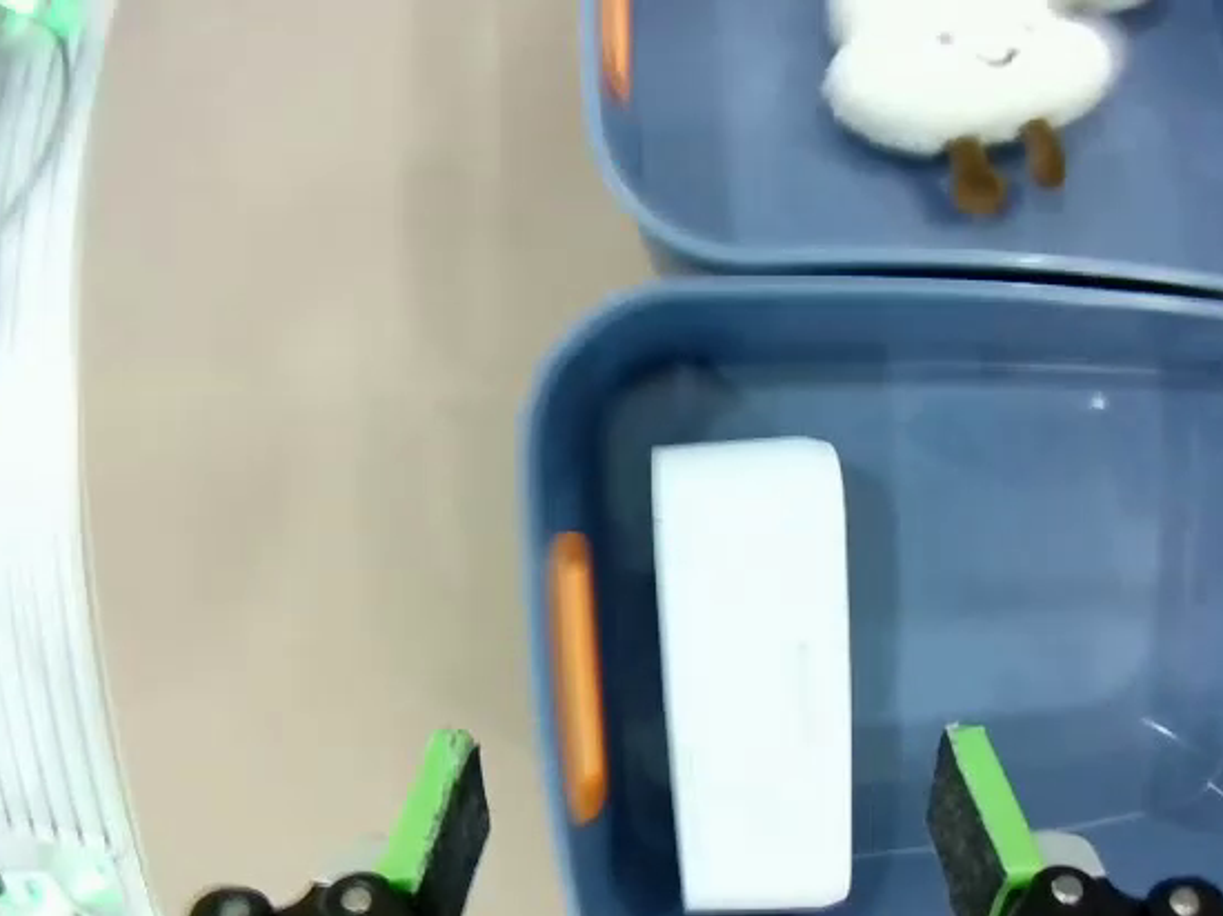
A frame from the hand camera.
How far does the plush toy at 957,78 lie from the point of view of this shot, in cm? About 21.8 centimeters.
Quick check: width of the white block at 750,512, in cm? About 4.9 centimeters.
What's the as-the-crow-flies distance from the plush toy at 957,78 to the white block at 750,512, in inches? About 6.3 inches.
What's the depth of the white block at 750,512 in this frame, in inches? About 8.0 inches.
